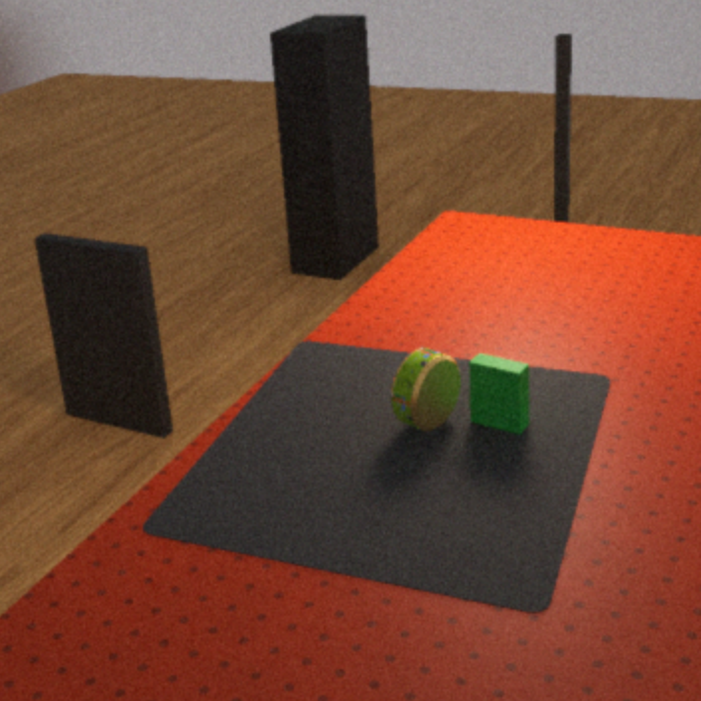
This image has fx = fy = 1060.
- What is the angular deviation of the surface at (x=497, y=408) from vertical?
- around 0 degrees
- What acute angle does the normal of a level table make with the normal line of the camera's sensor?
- around 63 degrees
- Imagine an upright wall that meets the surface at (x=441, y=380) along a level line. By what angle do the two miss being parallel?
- around 0 degrees
